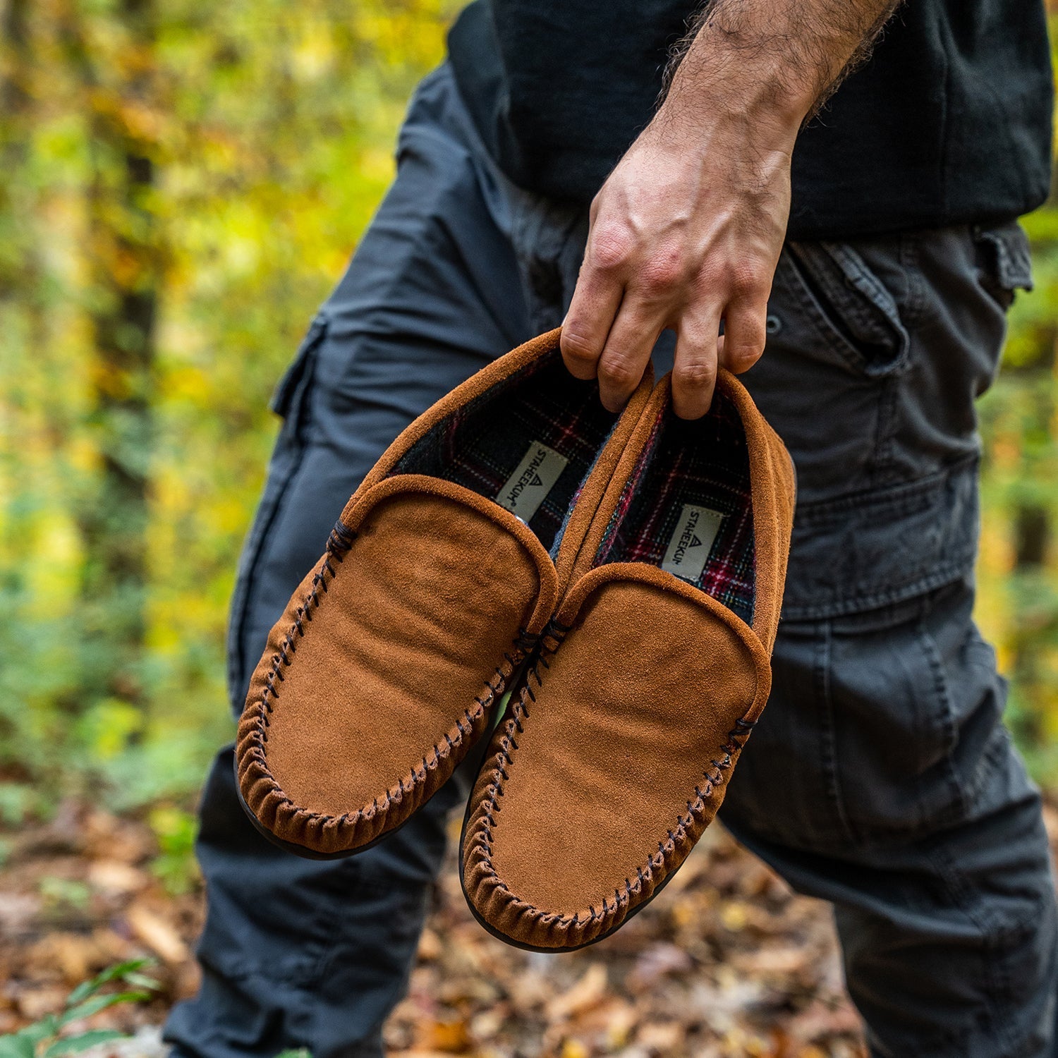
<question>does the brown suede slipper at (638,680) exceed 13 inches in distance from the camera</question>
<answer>yes</answer>
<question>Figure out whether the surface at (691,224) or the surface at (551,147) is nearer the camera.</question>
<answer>the surface at (691,224)</answer>
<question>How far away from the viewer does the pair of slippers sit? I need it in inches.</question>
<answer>25.2 inches</answer>
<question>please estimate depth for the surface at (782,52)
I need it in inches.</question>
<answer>23.9 inches</answer>
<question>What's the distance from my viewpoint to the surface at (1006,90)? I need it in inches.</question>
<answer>27.5 inches</answer>
